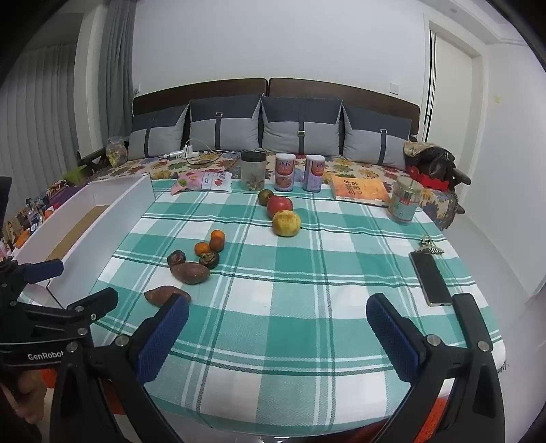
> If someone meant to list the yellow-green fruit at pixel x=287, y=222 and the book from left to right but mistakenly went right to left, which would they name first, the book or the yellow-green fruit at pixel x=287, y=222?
the book
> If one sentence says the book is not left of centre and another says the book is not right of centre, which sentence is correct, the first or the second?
the first
